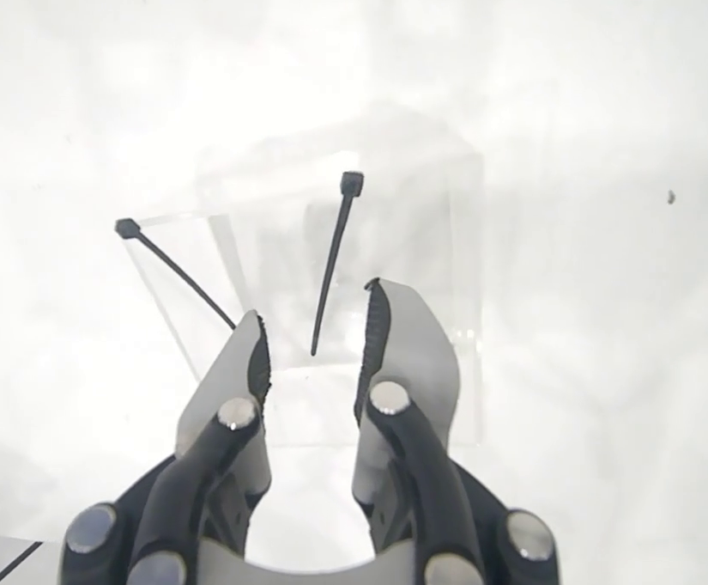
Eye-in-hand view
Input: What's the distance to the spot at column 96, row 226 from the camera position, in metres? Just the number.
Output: 0.146
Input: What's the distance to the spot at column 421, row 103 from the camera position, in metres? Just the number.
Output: 0.119
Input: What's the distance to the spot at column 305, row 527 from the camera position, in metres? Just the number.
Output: 0.248
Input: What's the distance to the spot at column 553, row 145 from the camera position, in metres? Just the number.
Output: 0.122
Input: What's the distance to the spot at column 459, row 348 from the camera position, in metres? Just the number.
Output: 0.162
